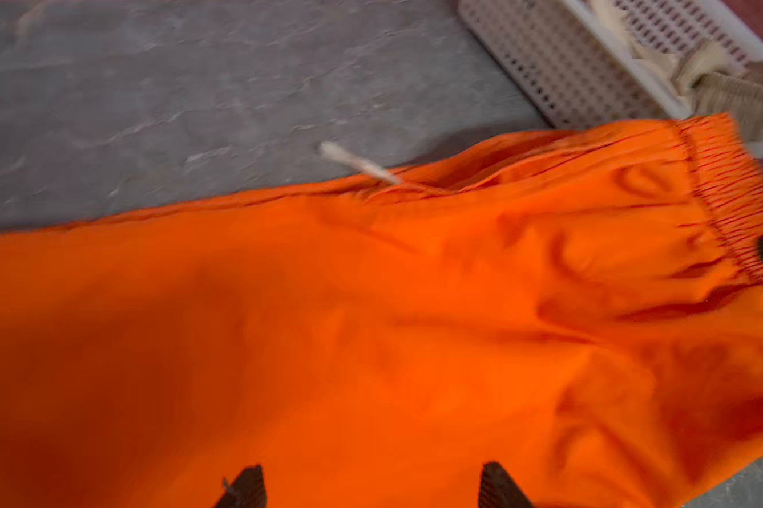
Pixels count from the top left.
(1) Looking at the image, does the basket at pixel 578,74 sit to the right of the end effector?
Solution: Yes.
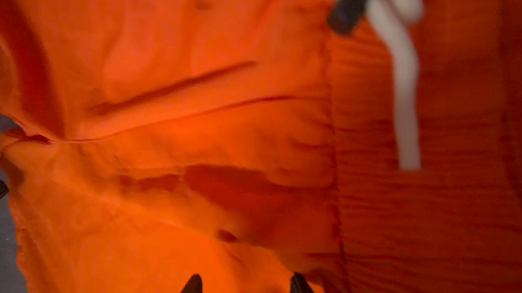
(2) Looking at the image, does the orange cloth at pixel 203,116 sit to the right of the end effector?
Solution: No.
